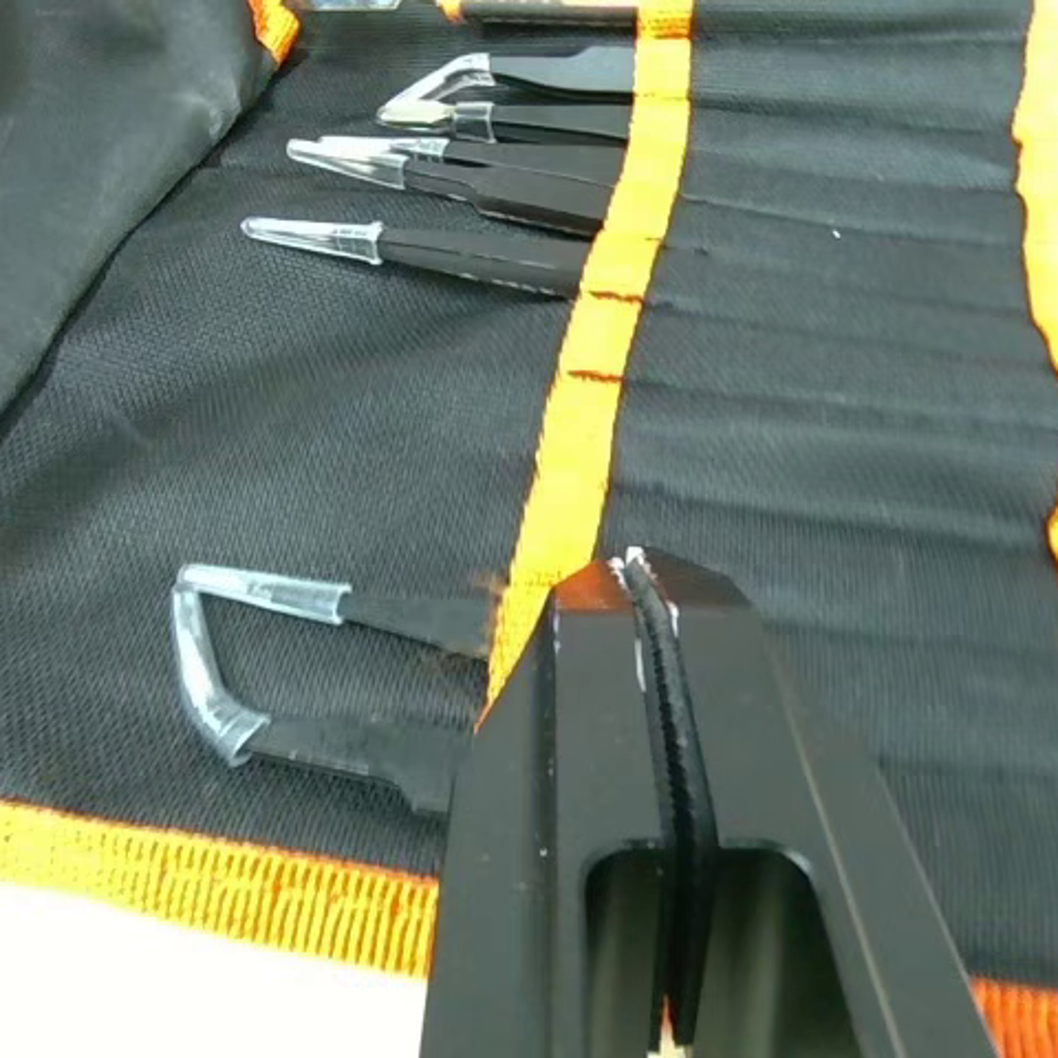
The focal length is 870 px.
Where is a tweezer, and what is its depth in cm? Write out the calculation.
Position in the image: (547, 265)
Edges: (264, 241), (582, 269)
Span in pixels = sqrt((582 - 264)^2 + (269 - 241)^2) = 319 px
Real span ≈ 5.6 cm
Depth = focal length * real span / span in pixels = 870 * 5.6 / 319 = 15.3 cm
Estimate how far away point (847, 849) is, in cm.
5.7
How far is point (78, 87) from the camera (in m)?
0.17
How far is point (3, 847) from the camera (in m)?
0.09
